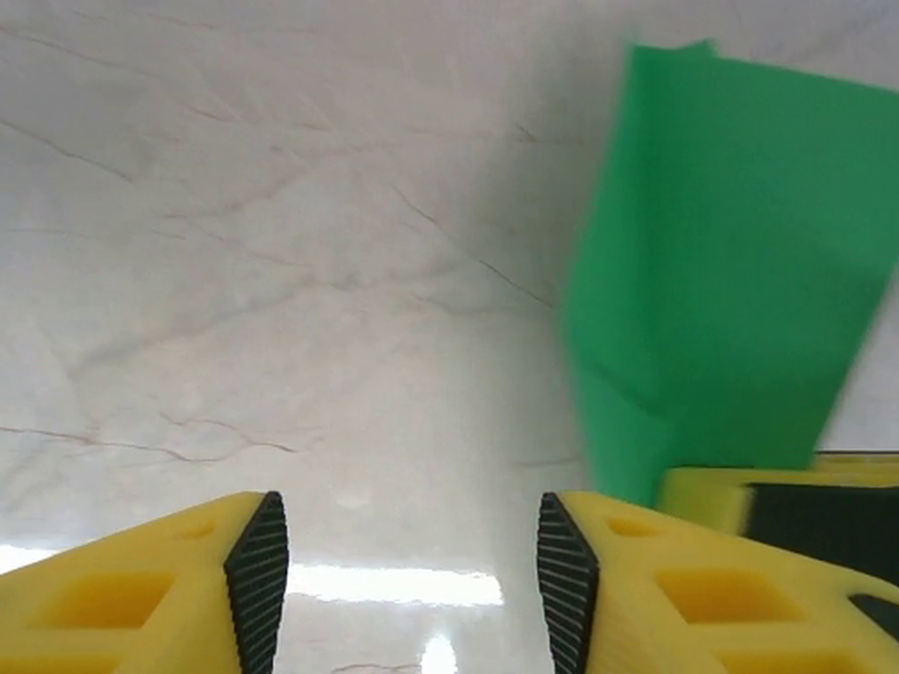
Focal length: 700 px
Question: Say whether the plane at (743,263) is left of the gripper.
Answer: No.

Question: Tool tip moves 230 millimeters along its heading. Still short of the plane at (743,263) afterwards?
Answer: No.

